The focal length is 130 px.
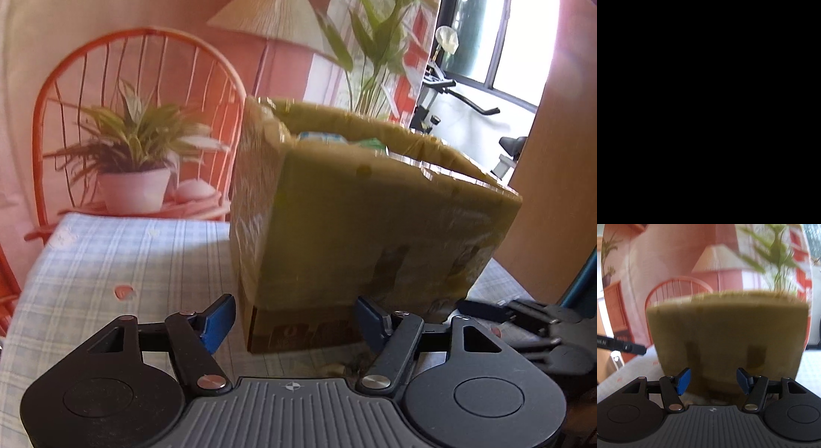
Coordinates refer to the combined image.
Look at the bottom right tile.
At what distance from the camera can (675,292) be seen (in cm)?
56.3

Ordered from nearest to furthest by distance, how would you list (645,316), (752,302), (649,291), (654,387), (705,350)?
(654,387) < (752,302) < (705,350) < (649,291) < (645,316)

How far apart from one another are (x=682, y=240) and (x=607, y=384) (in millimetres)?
673

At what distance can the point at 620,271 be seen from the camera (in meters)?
0.531

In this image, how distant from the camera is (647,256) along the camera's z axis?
0.501 meters

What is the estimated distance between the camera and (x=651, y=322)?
242 mm

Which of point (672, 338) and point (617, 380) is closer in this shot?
point (672, 338)

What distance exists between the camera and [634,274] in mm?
539

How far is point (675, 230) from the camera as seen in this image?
44.0 cm

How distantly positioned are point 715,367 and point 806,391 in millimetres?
168

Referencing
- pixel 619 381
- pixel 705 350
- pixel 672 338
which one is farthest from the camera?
pixel 619 381

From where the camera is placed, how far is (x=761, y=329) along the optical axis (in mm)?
159

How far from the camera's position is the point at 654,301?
1.930 ft

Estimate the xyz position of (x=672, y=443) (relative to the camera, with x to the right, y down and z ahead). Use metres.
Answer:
(-0.014, 0.039, 0.033)

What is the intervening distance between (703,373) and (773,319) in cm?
15.6

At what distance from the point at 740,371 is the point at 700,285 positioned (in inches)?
19.79

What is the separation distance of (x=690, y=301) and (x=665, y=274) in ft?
1.490

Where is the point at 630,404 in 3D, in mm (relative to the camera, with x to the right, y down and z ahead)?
(-41, 35, 51)

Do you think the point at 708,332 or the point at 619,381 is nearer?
the point at 708,332

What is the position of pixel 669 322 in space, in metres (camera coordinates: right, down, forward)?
(-0.070, -0.023, 0.219)

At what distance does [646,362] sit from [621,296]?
1.420ft

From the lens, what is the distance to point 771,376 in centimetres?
18.0

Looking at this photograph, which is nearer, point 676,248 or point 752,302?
point 752,302
